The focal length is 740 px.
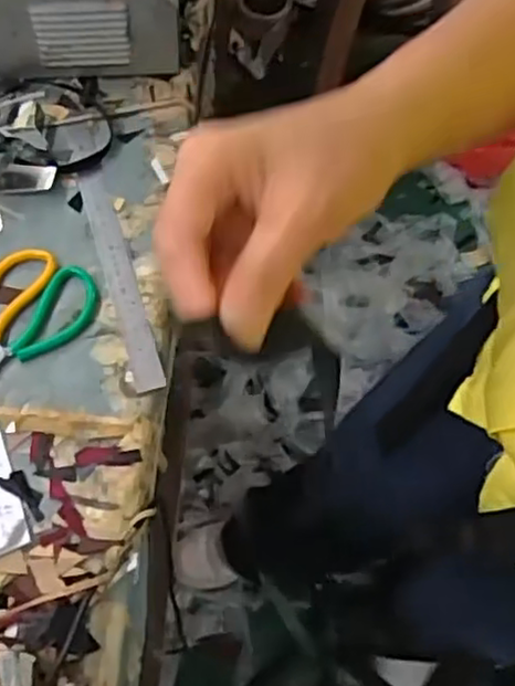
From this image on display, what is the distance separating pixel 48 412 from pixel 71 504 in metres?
0.079

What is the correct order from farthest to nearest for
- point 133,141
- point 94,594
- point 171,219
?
point 133,141
point 94,594
point 171,219

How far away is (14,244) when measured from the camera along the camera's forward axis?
27.31 inches

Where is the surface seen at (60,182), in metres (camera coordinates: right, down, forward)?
(-0.204, -0.166, 0.728)

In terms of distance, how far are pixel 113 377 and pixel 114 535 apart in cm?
13.4

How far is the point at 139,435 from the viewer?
2.055 feet

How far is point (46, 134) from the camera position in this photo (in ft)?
2.450

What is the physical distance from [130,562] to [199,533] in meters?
0.677

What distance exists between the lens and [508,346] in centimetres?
34.4

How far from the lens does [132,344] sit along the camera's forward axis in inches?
25.96

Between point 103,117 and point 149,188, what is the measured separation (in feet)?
0.348

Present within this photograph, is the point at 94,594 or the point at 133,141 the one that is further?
the point at 133,141

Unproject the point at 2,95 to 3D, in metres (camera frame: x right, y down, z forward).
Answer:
(-0.283, -0.275, 0.768)

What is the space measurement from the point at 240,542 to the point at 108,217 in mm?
706

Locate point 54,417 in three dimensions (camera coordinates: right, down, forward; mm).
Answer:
(-176, 62, 621)

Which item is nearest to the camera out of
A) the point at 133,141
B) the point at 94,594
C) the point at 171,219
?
the point at 171,219

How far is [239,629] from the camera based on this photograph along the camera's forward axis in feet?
4.089

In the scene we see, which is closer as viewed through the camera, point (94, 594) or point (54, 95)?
point (94, 594)

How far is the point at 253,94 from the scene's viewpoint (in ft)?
6.091

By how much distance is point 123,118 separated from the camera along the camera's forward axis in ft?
2.544

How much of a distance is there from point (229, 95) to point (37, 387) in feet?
4.453

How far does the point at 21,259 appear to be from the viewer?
678 millimetres
